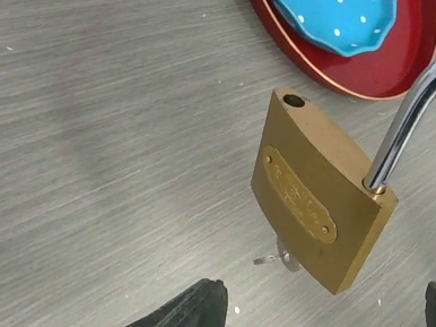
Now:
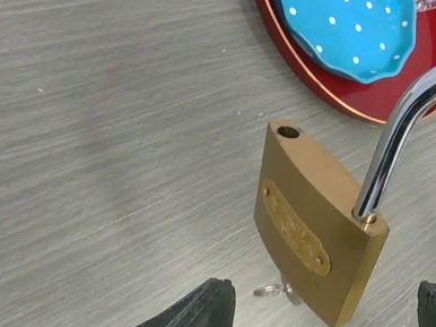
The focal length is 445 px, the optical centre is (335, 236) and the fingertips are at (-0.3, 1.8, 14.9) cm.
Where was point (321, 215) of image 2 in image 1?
[330, 185]
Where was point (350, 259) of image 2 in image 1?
[358, 228]
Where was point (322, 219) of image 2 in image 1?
[330, 189]
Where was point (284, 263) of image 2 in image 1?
[284, 230]
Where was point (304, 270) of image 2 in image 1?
[307, 238]
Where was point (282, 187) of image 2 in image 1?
[288, 155]
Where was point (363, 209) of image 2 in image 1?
[374, 180]
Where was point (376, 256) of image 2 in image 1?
[382, 226]
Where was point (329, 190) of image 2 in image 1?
[339, 160]
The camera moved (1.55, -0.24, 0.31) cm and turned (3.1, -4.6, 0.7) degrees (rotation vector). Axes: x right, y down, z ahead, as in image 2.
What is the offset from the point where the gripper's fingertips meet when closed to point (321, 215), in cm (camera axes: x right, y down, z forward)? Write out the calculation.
Same point in image 1: (330, 185)
Lens distortion: small
Without the rotation = (330, 185) rotated by (-3.1, 4.6, -0.7) degrees = (365, 209)
Parallax in x = 365 - 321 = 44 px
Pixels from centre = 365 - 335 = 30 px
Depth = (focal length * move right - pixels from centre * move ahead) / parallax = (445 * 1.55 - 30 * 0.31) / 44 = (689.75 - 9.3) / 44 = 680.45 / 44 = 15.5 cm
Right of the camera = (x - centre x) * depth / focal length = (321 - 335) * 15.5 / 445 = -0.5 cm
Down from the camera = (y - centre y) * depth / focal length = (215 - 236) * 15.5 / 445 = -0.7 cm
From the fingertips = (right, down, depth) - fingertips = (-0.5, -0.7, 15.5) - (-0.3, 1.8, 14.9) = (-0.2, -2.5, 0.6) cm
Would the fingertips close on that exact spot? no
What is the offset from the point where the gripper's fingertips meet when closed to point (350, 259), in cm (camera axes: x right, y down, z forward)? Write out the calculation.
Same point in image 1: (358, 228)
Lens distortion: small
Without the rotation = (358, 228) rotated by (-3.1, 4.6, -0.7) degrees = (394, 252)
Parallax in x = 394 - 350 = 44 px
Pixels from centre = 394 - 335 = 59 px
Depth = (focal length * move right - pixels from centre * move ahead) / parallax = (445 * 1.55 - 59 * 0.31) / 44 = (689.75 - 18.29) / 44 = 671.46 / 44 = 15.3 cm
Right of the camera = (x - centre x) * depth / focal length = (350 - 335) * 15.3 / 445 = 0.5 cm
Down from the camera = (y - centre y) * depth / focal length = (259 - 236) * 15.3 / 445 = 0.8 cm
From the fingertips = (right, down, depth) - fingertips = (0.5, 0.8, 15.3) - (-0.3, 1.8, 14.9) = (0.8, -1.0, 0.4) cm
Would the fingertips close on that exact spot? maybe
